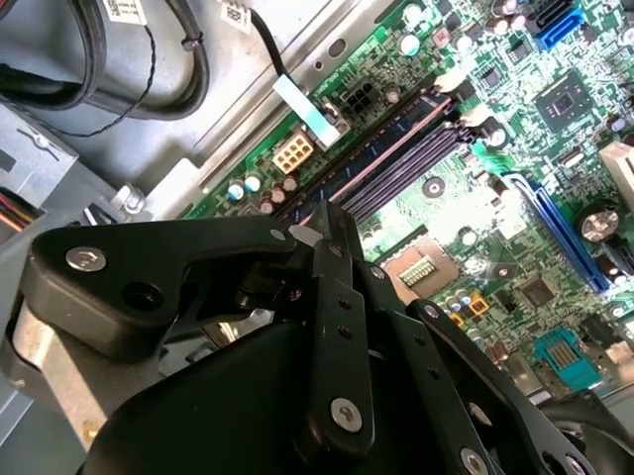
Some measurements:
| nearer item, point (x=59, y=395) vs point (x=532, y=342) | Point (x=59, y=395). |
| point (x=597, y=427) depth | 203 mm. |
| point (x=117, y=142) depth estimate | 208 mm. |
| range to point (x=170, y=295) | 74 mm. |
| point (x=389, y=290) z distance from camera | 118 mm. |
